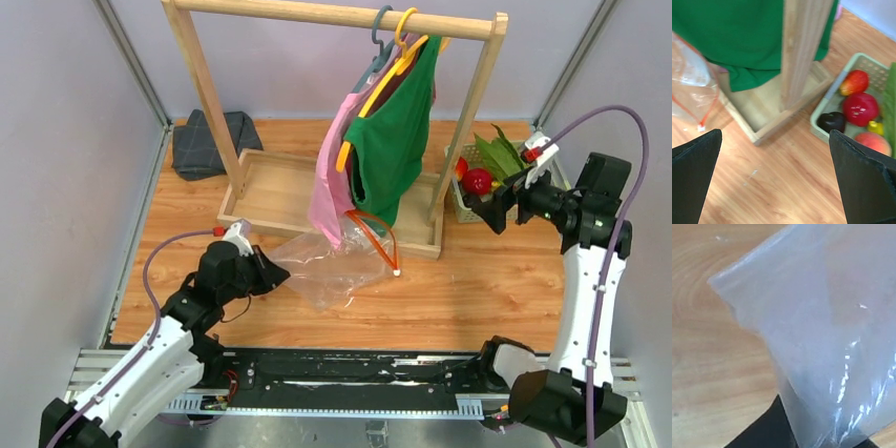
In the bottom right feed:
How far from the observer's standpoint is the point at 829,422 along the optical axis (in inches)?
3.95

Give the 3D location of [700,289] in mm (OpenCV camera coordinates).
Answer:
(-41, -23, 225)

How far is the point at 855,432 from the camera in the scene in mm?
96

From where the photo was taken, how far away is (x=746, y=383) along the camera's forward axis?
0.800 ft

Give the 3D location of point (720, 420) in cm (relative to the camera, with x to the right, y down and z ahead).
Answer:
(-3.2, 4.4, 23.6)

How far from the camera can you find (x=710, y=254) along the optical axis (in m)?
0.227

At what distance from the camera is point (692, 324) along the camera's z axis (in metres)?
0.224

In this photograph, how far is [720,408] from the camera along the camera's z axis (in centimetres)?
23.6

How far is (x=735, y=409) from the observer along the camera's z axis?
24.1cm

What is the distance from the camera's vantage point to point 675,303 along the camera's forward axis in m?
0.218

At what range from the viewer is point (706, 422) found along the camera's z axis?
0.231 meters
